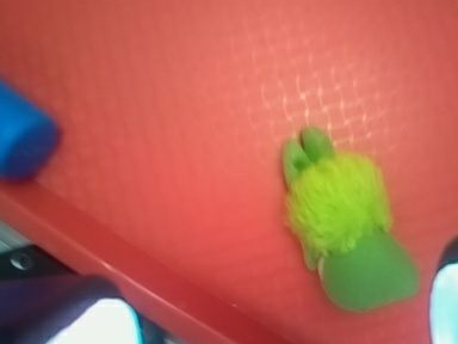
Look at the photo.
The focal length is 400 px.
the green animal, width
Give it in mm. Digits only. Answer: 39
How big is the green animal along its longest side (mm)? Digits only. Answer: 77
